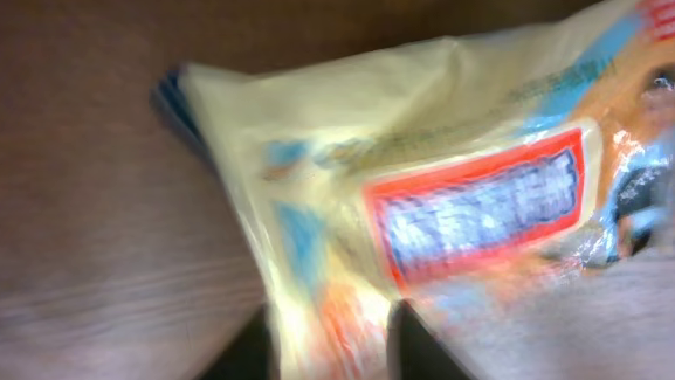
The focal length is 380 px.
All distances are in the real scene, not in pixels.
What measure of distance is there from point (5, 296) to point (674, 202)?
367 millimetres

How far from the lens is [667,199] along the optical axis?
7.98 inches

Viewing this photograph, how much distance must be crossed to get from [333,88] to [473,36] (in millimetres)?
72

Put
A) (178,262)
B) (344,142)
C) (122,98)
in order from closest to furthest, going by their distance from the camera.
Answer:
(344,142) < (122,98) < (178,262)

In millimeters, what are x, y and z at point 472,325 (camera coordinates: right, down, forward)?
(80, 81, 225)

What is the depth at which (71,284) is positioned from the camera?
20.5 cm

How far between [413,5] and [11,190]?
21.2cm

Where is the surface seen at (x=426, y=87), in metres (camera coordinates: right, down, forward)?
(0.035, -0.041, 0.150)

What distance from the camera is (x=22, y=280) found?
0.202 m

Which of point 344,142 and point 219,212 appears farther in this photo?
point 219,212

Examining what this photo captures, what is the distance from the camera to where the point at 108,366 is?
224mm

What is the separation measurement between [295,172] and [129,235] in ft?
0.340

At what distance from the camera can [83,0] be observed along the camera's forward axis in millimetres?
159

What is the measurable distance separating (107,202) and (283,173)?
0.328 feet

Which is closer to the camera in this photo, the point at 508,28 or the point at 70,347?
the point at 508,28

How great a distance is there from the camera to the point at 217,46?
16.8cm

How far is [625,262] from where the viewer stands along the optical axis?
21.5 cm

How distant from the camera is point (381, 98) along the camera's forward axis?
150 mm

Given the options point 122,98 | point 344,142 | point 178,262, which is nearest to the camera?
point 344,142

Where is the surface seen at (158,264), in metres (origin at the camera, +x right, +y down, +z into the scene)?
(-0.096, 0.040, 0.203)

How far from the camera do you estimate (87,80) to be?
0.170 meters

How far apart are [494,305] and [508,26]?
15.1cm

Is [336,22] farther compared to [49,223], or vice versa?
[49,223]
